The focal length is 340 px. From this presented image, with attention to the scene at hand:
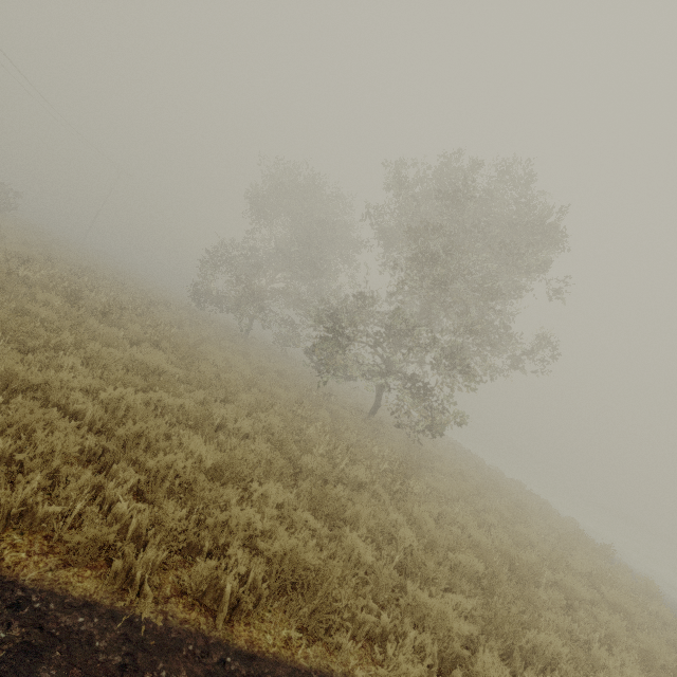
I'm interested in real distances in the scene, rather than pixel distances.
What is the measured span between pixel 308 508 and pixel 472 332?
10085mm

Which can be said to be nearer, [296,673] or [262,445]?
[296,673]

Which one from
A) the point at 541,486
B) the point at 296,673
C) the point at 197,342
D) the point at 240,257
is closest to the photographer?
the point at 296,673

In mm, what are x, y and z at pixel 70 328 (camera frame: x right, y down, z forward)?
(-6814, -255, 8602)

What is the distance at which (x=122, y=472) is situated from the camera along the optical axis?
422 cm

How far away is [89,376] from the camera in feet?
20.9

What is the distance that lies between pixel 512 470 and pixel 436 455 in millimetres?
27495

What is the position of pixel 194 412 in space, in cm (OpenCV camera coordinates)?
(-287, 146, 673)

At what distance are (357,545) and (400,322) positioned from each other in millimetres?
8769

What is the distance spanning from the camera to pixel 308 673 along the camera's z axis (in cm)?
318

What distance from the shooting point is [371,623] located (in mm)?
3859

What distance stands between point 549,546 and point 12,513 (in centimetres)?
1374

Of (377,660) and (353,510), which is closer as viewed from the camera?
(377,660)

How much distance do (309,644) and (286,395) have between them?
918 cm

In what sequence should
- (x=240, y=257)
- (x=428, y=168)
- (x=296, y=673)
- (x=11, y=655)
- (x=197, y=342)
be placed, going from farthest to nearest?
(x=240, y=257) → (x=428, y=168) → (x=197, y=342) → (x=296, y=673) → (x=11, y=655)

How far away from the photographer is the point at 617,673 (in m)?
5.10

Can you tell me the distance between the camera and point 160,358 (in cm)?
874

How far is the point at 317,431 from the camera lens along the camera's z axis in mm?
10117

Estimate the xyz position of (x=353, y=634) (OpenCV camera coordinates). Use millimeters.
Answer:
(175, 3369, 3857)

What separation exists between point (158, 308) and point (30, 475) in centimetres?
1621

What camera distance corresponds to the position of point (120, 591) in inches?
120

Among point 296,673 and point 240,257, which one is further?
point 240,257

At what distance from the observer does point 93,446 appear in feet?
14.8
